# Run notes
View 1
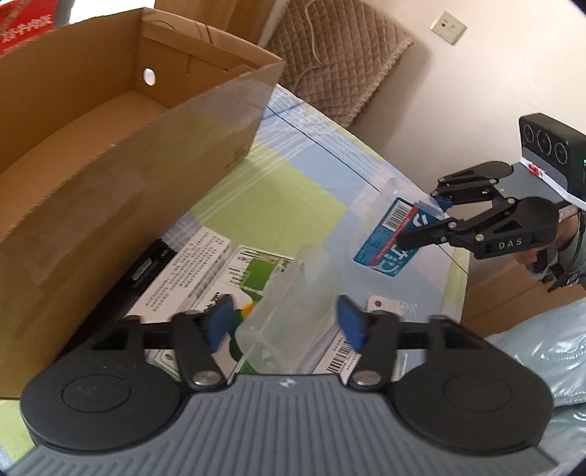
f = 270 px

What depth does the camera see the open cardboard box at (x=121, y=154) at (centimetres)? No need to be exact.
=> 10
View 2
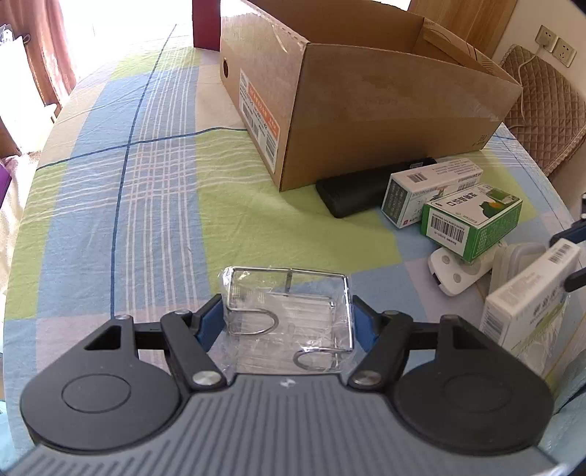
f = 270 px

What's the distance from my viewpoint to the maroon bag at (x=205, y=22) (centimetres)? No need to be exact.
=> 33
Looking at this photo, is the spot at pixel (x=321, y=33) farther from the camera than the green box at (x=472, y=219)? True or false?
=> True
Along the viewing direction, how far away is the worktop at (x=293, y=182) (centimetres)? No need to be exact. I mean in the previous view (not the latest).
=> 32
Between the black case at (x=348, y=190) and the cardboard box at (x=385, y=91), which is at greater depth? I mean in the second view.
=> black case
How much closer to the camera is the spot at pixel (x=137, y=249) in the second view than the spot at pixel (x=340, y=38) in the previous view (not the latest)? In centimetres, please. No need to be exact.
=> 49
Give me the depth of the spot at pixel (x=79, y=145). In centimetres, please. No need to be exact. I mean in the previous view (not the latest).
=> 22
